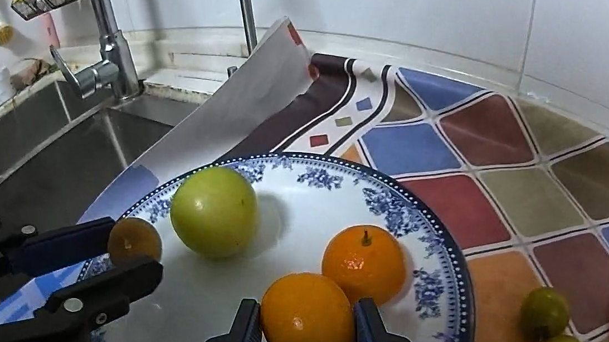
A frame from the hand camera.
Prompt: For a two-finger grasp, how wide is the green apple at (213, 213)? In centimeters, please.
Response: 4.7 cm.

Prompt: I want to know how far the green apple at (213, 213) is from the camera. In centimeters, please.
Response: 16.8 cm.

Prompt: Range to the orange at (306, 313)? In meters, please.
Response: 0.104 m.

